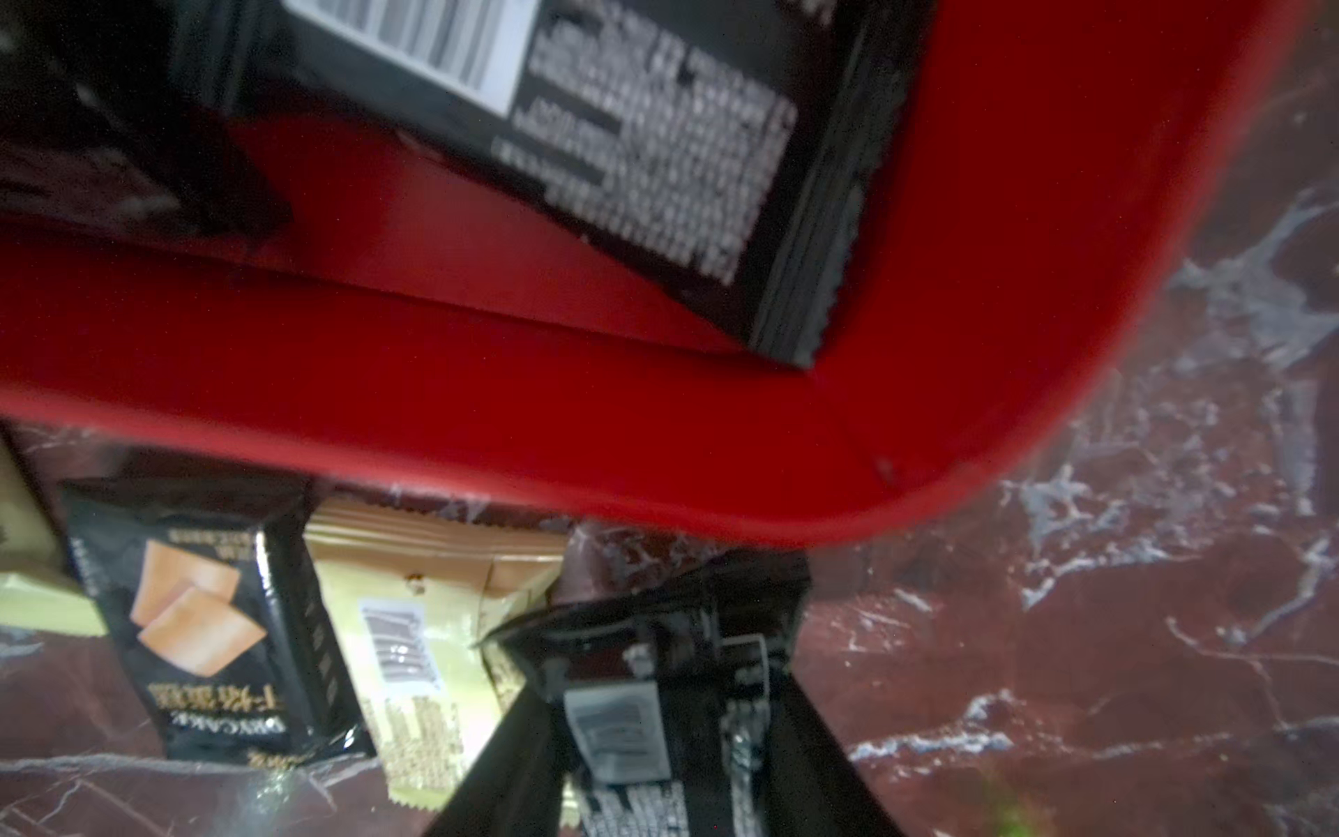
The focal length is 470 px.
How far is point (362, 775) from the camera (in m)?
0.141
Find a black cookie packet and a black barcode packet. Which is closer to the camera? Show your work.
Black cookie packet: at (192, 562), depth ≈ 9.8 cm
Black barcode packet: at (690, 126), depth ≈ 6.1 cm
Compare the depths: 6.1 < 9.8
Closer: black barcode packet
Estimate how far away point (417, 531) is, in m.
0.103
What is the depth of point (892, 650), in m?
0.116
